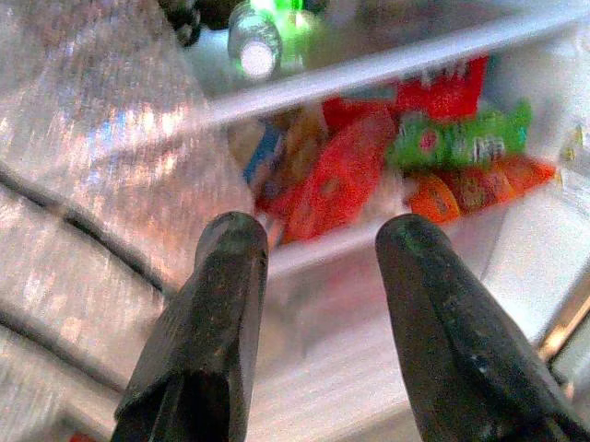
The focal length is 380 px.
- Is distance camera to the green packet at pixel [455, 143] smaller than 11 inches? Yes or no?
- no
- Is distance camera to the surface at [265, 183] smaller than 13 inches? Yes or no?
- no
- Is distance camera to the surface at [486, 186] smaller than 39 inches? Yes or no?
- yes
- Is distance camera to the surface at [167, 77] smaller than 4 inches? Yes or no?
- no
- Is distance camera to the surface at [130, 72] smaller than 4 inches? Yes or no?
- no
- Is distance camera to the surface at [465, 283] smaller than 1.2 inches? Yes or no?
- no
